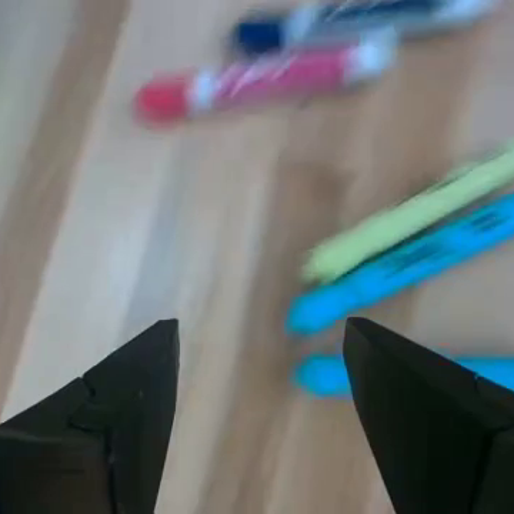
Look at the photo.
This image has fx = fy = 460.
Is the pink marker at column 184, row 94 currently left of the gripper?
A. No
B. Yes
B
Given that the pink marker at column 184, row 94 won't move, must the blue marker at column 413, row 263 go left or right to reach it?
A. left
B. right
A
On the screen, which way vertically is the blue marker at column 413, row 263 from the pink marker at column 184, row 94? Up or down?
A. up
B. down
B
